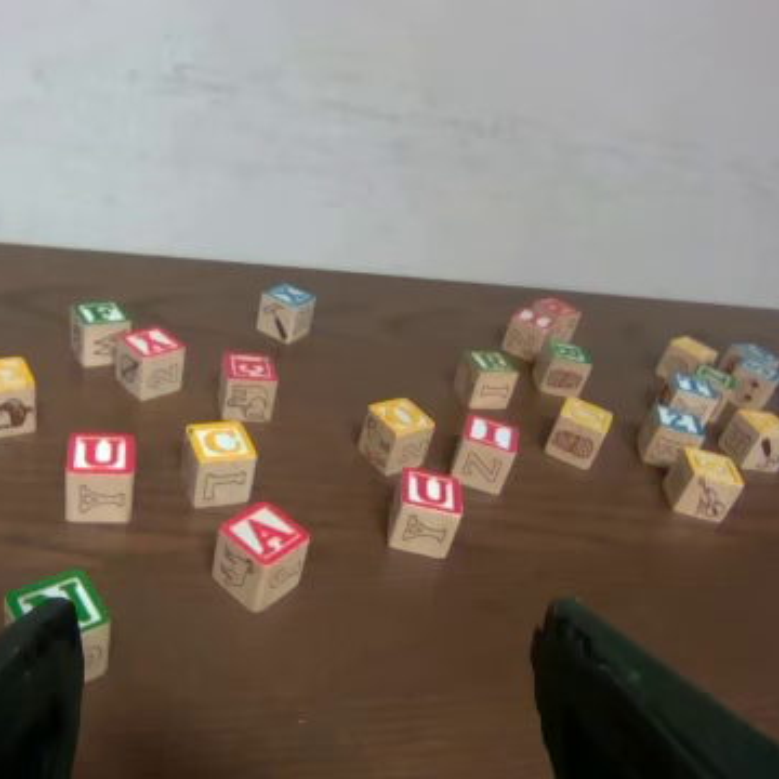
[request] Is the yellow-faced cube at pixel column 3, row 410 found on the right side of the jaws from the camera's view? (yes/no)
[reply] No
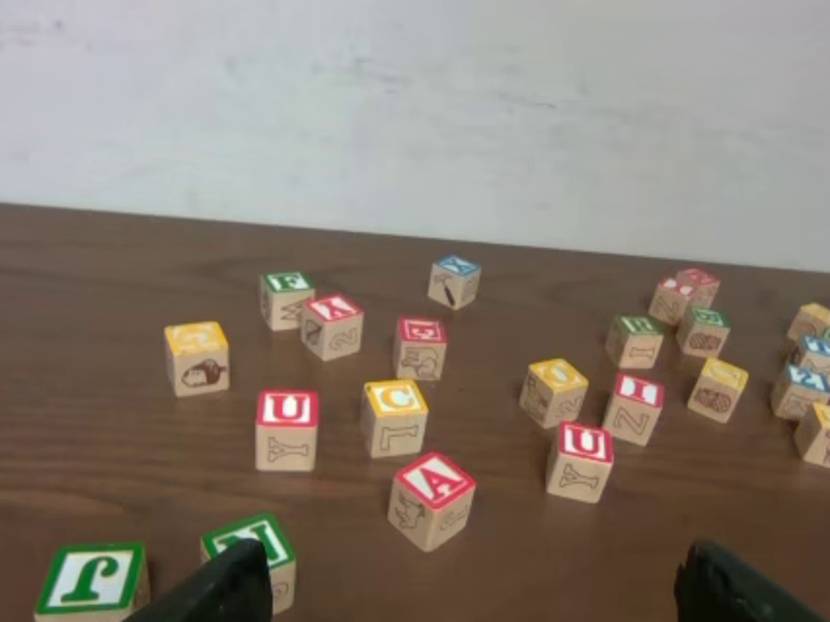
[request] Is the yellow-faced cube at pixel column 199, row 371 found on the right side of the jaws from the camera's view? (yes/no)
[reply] No
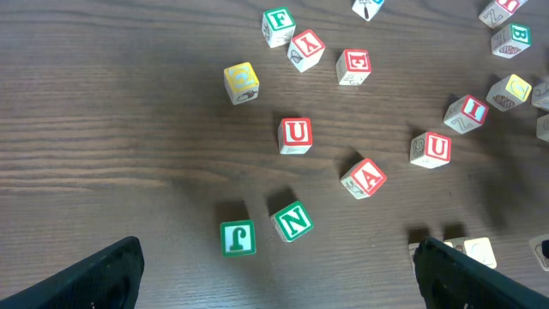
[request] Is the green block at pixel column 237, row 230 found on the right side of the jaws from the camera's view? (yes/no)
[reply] No
